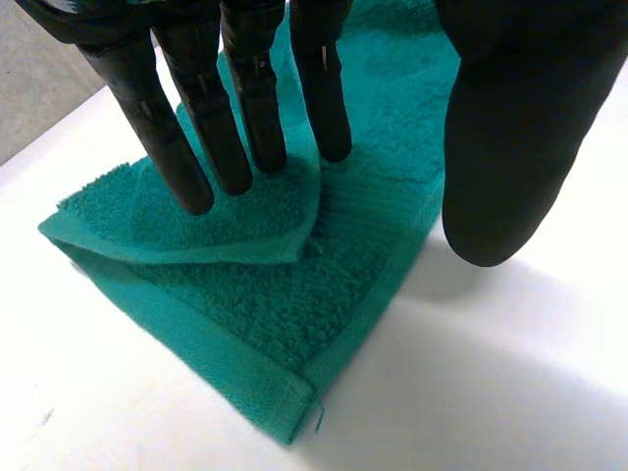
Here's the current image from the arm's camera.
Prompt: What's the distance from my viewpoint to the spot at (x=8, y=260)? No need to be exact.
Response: Approximately 29 centimetres.

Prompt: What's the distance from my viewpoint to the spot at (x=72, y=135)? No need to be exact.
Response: Approximately 49 centimetres.

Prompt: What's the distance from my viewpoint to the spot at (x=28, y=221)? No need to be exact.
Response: Approximately 33 centimetres.

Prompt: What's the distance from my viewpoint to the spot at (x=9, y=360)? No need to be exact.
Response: Approximately 20 centimetres.

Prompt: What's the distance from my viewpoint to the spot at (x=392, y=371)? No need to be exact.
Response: Approximately 12 centimetres.

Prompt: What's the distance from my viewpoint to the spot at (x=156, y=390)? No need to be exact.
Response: Approximately 15 centimetres.

